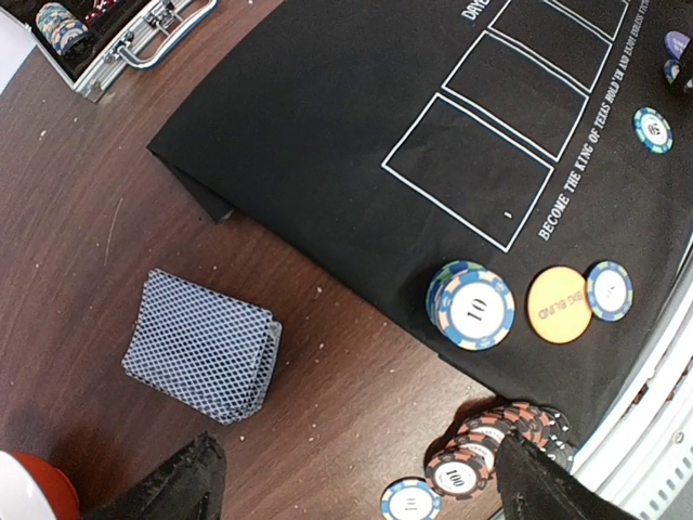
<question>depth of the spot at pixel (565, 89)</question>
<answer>22.1 cm.</answer>
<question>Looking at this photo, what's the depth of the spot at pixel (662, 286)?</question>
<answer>19.7 cm.</answer>
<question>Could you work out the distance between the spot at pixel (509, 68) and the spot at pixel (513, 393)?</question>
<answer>22.6 cm.</answer>
